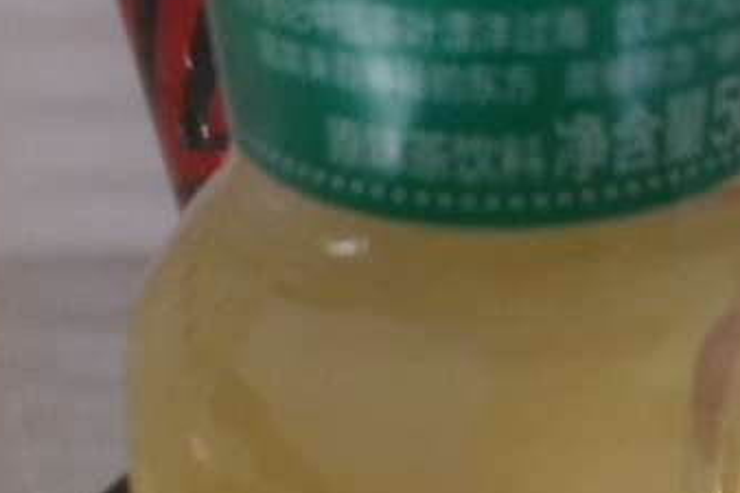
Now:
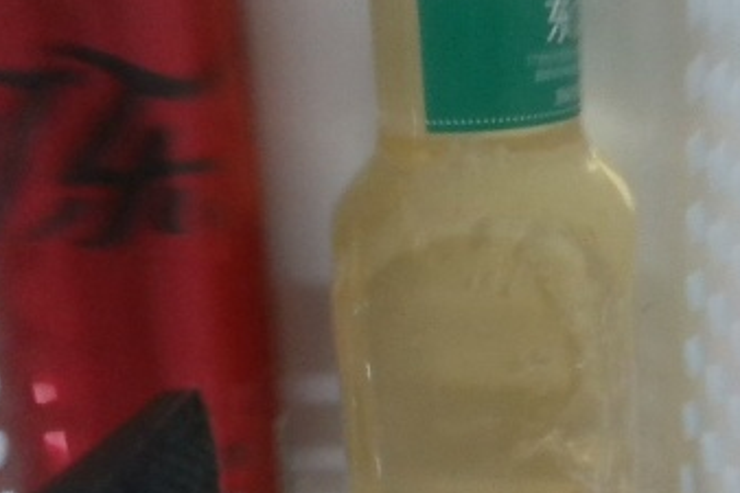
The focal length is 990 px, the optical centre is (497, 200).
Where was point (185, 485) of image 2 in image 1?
on the gripper
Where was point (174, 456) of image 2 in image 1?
on the gripper
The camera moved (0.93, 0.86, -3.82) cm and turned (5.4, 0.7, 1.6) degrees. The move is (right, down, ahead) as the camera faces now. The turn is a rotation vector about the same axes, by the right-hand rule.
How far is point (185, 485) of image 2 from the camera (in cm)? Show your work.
In image 1: it moves with the camera, so can't triangulate
Estimated depth: about 10.8 cm
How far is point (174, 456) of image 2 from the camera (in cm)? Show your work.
In image 1: it moves with the camera, so can't triangulate
Estimated depth: about 10.4 cm
